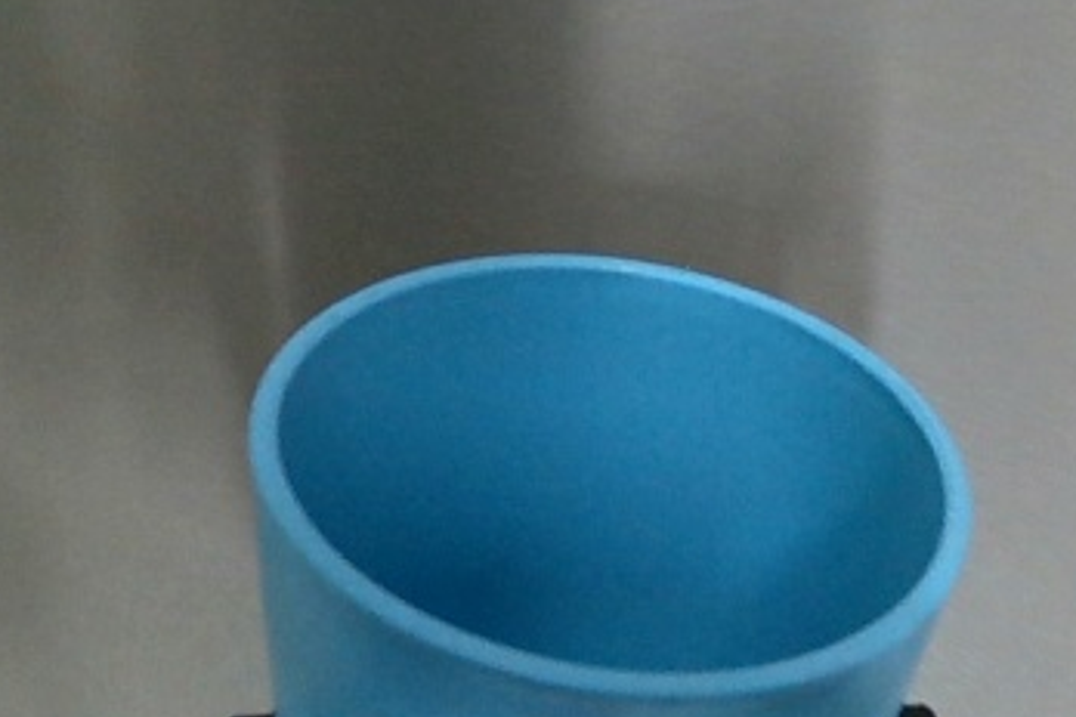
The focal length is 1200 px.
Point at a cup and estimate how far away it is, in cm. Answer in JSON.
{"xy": [613, 533], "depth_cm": 17.6}
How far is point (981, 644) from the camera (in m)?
0.203
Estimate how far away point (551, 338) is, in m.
0.164
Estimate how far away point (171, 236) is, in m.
0.182
